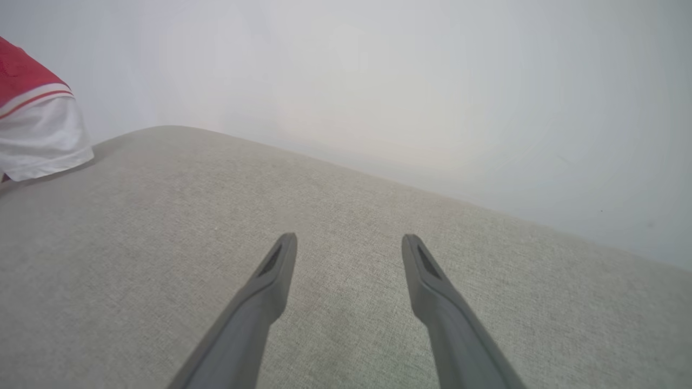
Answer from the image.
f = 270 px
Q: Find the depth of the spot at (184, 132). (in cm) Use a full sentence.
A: The spot at (184, 132) appears at a camera distance of 50.5cm.
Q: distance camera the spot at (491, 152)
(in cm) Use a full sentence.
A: Seen from the camera, the spot at (491, 152) lies at a depth of 42.6cm.
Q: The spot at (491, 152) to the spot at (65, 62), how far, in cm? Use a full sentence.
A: The straight-line distance between the spot at (491, 152) and the spot at (65, 62) is 106.3cm.
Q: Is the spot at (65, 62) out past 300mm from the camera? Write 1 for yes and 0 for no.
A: 1
